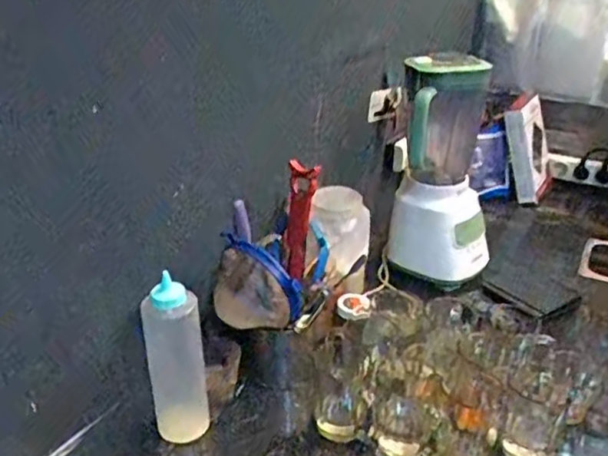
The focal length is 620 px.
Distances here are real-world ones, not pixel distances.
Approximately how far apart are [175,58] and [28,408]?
0.43 metres

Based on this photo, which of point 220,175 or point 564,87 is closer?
point 220,175

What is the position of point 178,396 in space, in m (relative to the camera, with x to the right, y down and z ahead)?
(-0.164, 0.220, 0.804)

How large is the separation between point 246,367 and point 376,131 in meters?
0.57

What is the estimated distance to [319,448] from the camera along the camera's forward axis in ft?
2.65

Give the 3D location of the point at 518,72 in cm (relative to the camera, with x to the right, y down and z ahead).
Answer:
(55.8, -40.4, 160.1)

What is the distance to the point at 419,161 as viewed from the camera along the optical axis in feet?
3.69

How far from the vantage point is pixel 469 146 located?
1069mm

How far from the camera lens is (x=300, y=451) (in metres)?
0.80

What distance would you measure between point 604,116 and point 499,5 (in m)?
0.36

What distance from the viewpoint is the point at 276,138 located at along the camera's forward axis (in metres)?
0.86

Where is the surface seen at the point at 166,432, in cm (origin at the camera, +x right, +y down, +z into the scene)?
(-18.1, 26.9, 80.9)

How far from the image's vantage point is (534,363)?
869 millimetres

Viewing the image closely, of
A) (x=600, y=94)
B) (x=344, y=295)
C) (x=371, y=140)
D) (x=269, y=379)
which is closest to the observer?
(x=269, y=379)

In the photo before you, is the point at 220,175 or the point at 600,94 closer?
the point at 220,175

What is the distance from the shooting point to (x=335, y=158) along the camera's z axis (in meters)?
1.23

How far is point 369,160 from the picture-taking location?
47.05 inches

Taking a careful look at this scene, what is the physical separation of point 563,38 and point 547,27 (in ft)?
0.15

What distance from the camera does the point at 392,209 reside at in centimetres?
121.7

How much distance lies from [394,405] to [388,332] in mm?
136

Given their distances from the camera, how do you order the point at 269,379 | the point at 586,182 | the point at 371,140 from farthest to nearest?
the point at 586,182 → the point at 371,140 → the point at 269,379

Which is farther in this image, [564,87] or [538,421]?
[564,87]

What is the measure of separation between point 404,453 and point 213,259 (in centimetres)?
35.0
